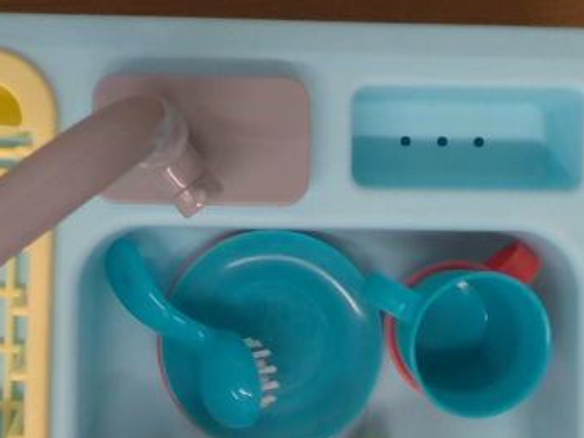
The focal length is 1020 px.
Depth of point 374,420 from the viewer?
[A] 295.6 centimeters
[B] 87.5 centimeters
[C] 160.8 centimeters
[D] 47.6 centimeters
D
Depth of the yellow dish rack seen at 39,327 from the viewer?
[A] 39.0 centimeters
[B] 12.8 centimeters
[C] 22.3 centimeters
A
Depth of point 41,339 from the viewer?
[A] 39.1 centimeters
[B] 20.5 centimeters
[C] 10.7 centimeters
A
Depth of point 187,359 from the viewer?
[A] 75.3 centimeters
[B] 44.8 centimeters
B
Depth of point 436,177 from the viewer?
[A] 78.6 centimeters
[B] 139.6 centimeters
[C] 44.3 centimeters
C
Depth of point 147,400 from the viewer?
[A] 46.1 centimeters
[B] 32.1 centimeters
A
